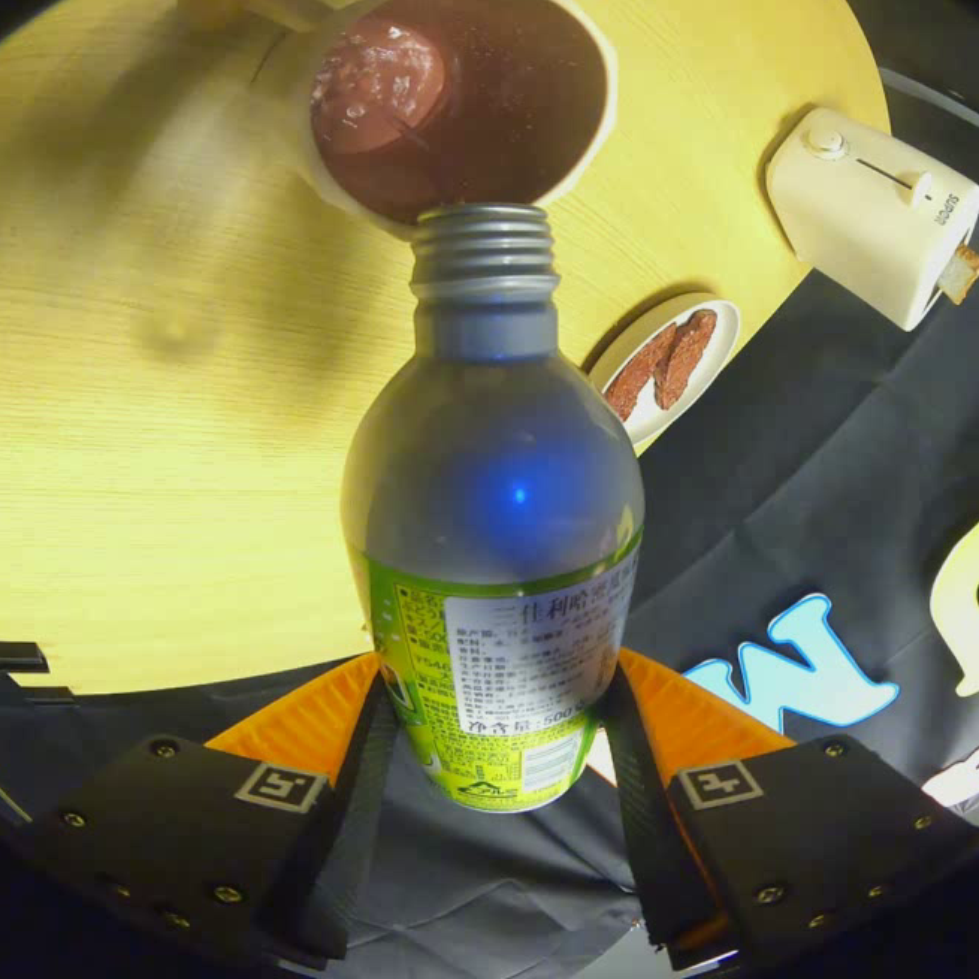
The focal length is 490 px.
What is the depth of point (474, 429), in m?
0.079
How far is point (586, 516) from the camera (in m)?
0.082
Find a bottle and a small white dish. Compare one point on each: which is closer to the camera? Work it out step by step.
Bottle: at (492, 473), depth ≈ 7.7 cm
Small white dish: at (644, 423), depth ≈ 52.4 cm
Compare the depths: 7.7 < 52.4
Answer: bottle
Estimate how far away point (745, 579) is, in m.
0.633
